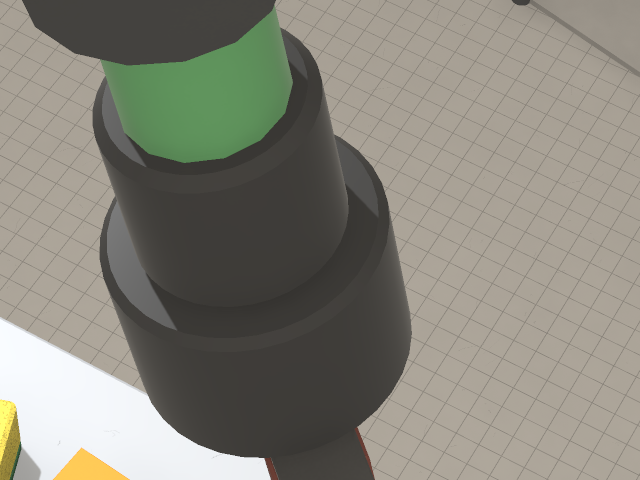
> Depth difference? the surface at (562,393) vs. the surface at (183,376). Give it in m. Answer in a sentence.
Along the optical axis, the surface at (562,393) is offset behind the surface at (183,376) by 1.48 m.
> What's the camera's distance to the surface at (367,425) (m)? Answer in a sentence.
From the look of it, the surface at (367,425) is 2.03 m from the camera.
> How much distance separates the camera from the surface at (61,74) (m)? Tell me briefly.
The surface at (61,74) sits 2.24 m from the camera.
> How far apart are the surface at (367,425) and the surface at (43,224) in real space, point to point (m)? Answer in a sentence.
A string stretched from the surface at (367,425) to the surface at (43,224) would measure 0.36 m.
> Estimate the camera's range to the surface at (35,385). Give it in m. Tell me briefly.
The surface at (35,385) sits 1.03 m from the camera.
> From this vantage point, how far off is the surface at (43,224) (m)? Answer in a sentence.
The camera's distance to the surface at (43,224) comes out to 2.14 m.
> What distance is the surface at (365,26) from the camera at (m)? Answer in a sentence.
From where the picture was taken, the surface at (365,26) is about 2.28 m away.
